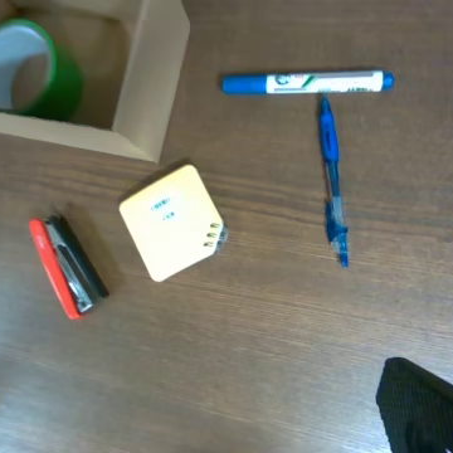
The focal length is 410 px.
If you push the blue pen near (334, 209) sideways from its left side, as seen from the camera, does it move away from the gripper or toward the gripper? -> Away from the gripper.
Of right or left, which half of the picture contains the white-blue marker near (356, 81)? -> Right.
A scan reads the image's pixels row by row starting from the bottom. Which does it reach first, the white-blue marker near (356, 81) or the blue pen near (334, 209)? -> The blue pen.
